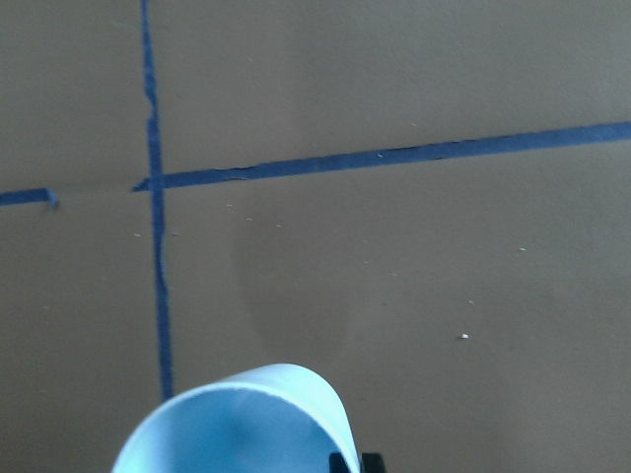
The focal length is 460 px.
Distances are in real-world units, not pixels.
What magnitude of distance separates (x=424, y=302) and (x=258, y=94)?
0.562ft

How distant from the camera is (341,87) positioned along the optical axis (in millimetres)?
290

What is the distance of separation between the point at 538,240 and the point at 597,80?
0.097 m

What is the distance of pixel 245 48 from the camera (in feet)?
1.000

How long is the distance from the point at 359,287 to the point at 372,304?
1.3cm

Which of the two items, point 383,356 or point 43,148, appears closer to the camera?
point 383,356

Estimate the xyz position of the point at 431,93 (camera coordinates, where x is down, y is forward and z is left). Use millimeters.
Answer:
(-87, 278, -70)

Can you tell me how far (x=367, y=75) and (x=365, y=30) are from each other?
0.029 metres

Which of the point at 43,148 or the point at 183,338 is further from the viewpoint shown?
the point at 43,148

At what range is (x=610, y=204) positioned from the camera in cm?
25.6

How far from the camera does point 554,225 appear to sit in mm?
262

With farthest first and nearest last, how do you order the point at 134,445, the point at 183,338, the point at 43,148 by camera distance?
the point at 43,148
the point at 183,338
the point at 134,445

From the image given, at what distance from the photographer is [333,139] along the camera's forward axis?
29.0cm

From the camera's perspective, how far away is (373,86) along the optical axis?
286 millimetres

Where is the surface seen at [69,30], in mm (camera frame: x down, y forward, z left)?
(-151, 335, 182)

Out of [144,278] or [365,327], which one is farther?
[144,278]

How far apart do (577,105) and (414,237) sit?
0.119 m

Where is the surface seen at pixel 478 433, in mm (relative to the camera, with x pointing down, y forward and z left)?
(116, 267, -95)

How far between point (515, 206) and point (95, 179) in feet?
0.926

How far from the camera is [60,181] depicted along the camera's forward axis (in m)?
0.333

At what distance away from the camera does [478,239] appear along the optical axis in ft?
0.887

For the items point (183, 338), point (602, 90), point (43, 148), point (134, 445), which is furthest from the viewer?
point (43, 148)

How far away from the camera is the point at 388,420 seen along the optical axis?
0.278 m
